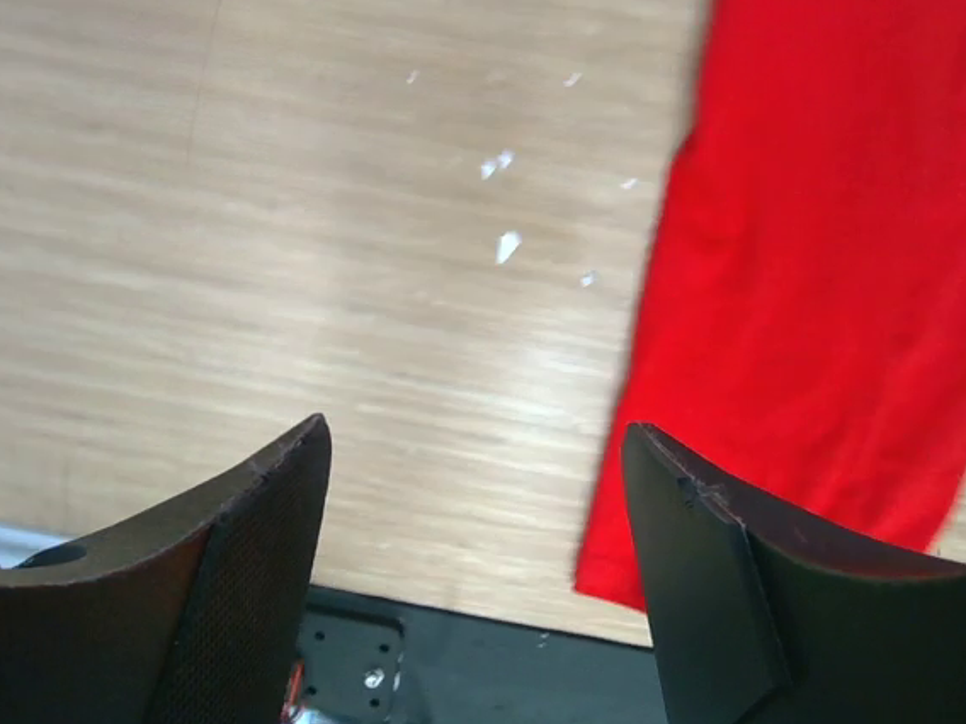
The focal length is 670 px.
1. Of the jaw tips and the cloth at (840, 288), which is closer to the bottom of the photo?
The jaw tips are closer to the bottom edge than the cloth at (840, 288).
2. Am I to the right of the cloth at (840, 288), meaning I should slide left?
No.
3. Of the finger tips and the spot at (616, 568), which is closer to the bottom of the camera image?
The spot at (616, 568) is closer to the bottom edge than the finger tips.
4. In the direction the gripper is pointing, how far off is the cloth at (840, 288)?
The cloth at (840, 288): 170 millimeters.
